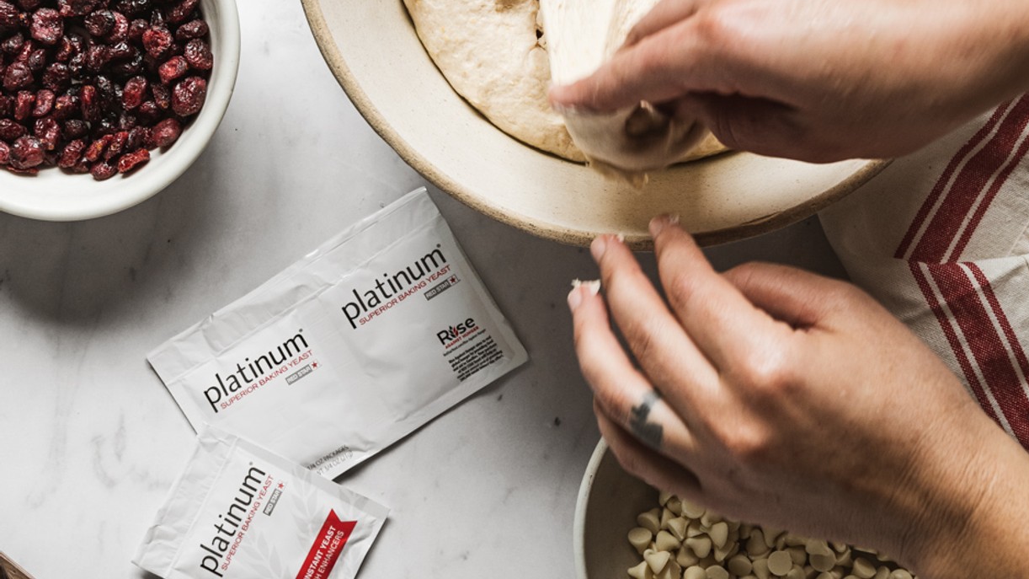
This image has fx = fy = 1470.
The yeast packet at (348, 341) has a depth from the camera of 24.8 inches.
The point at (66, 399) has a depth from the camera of 24.9 inches.
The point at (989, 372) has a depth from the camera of 23.6 inches.
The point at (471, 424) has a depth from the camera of 24.9 inches.
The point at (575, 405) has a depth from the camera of 25.0 inches.
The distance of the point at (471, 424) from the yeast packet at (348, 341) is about 2.5 inches.
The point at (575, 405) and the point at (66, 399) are 8.6 inches apart.
